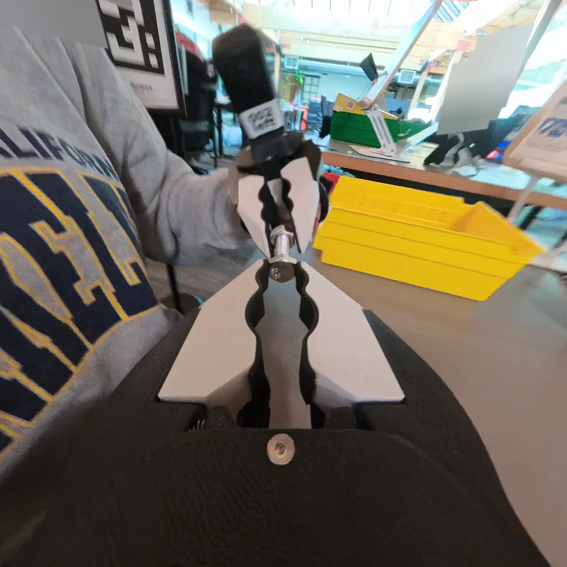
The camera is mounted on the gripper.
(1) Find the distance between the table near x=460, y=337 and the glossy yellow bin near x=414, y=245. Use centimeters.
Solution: Somewhere around 13.7 cm.
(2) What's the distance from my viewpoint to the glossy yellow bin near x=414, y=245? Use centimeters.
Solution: That's 34.7 cm.
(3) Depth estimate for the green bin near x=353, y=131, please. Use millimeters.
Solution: About 1012 mm.
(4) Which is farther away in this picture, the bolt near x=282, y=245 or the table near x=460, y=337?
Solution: The farther one is the table.
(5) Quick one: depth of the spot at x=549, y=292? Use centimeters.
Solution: 43.2 cm or so.
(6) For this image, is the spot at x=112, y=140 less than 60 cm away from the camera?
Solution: Yes
